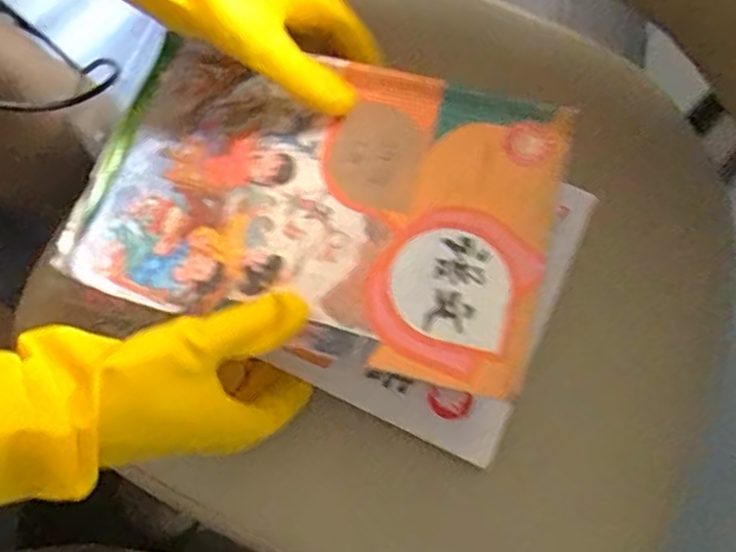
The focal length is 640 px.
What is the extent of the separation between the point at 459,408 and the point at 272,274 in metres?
0.148

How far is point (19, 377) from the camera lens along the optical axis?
0.281 m

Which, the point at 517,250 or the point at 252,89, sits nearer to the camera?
the point at 517,250

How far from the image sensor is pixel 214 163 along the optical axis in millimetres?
402

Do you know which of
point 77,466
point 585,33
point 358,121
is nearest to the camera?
point 77,466

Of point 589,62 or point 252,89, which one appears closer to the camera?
point 252,89

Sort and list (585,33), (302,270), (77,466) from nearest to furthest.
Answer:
(77,466), (302,270), (585,33)

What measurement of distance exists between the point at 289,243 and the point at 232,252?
33 millimetres

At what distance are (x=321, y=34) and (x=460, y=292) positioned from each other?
185 millimetres

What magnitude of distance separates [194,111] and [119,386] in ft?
0.657

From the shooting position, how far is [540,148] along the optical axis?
40.3 cm

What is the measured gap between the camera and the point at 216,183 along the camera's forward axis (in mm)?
395

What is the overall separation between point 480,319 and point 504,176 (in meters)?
0.095

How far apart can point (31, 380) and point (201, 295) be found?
0.106 meters

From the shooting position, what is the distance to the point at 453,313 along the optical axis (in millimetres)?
362

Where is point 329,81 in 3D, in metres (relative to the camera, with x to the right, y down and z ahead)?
(-0.024, -0.120, 0.396)

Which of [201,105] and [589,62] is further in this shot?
[589,62]

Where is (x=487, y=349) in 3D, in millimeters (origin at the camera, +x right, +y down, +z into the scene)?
(66, 40, 354)

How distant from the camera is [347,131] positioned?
409 millimetres

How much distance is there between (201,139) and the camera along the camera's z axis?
0.409 meters

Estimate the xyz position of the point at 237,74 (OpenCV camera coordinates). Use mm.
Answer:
(-86, -133, 424)

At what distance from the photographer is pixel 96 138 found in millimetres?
425

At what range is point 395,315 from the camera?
360 millimetres
